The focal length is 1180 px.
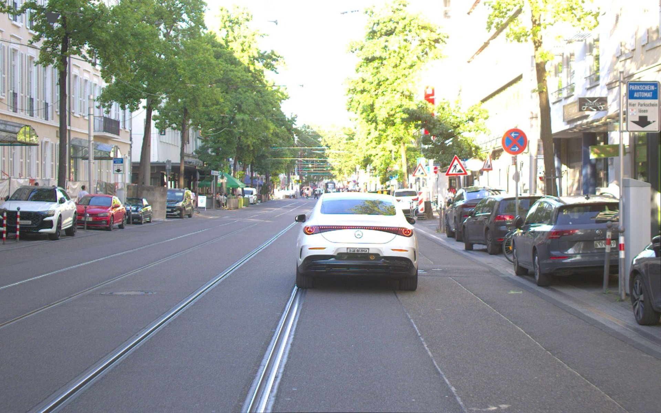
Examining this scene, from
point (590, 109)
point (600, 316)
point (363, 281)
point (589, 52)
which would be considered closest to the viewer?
point (600, 316)

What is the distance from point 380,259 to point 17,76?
39.0 m

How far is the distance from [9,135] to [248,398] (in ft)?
147

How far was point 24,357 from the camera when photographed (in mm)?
10727

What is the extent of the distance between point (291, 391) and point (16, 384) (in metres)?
2.18

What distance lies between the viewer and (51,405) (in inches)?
332

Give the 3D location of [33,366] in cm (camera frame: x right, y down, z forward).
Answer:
(-255, 141, 1021)

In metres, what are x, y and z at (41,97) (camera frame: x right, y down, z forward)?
(-13.85, -5.04, 56.87)

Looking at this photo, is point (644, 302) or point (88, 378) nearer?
point (88, 378)

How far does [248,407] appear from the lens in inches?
327

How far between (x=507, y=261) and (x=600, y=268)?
23.2 ft

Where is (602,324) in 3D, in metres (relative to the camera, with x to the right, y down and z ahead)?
(3.29, 1.45, 14.18)

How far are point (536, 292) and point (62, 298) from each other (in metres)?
7.20

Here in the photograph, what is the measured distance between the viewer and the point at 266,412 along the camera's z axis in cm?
829

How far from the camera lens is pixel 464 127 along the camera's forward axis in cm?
4474

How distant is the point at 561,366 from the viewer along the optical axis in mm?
10465

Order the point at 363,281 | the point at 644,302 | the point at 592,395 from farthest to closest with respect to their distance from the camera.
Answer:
the point at 363,281 → the point at 644,302 → the point at 592,395

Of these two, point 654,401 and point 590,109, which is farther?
point 590,109

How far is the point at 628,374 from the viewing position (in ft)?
33.0

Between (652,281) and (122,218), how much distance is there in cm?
3674

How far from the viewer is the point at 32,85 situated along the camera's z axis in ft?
179

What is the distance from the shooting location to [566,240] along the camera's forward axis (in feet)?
60.5

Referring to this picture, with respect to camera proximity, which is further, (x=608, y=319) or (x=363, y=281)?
(x=363, y=281)
